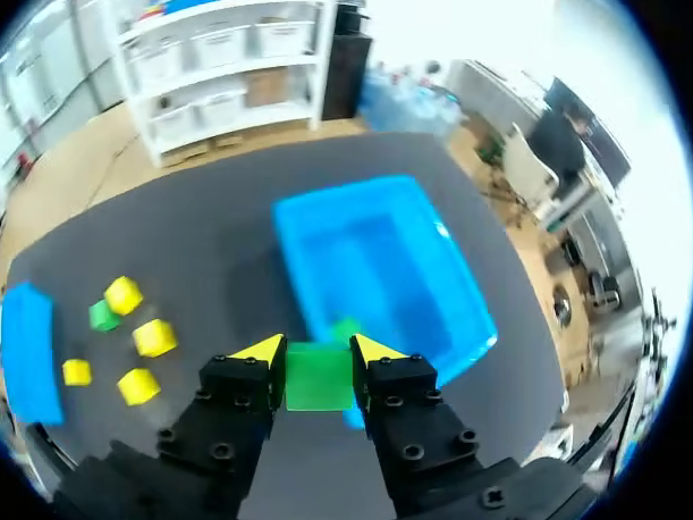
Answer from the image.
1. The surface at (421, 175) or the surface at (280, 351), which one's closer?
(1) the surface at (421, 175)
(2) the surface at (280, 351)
2
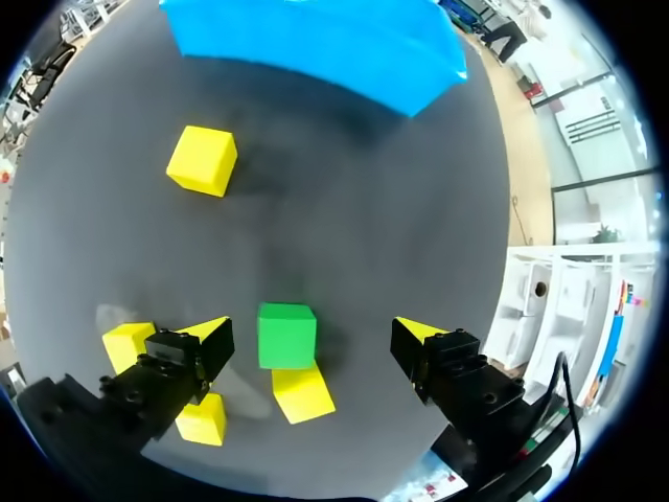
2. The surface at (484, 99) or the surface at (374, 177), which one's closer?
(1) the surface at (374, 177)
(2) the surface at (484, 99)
1
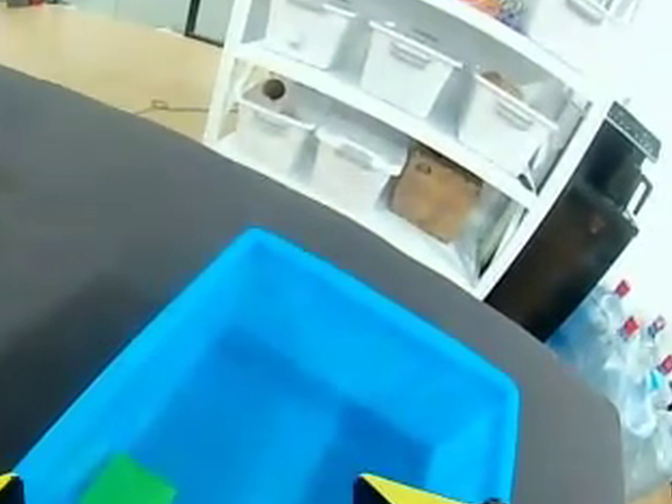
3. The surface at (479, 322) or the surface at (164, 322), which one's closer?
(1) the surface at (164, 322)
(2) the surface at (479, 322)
1
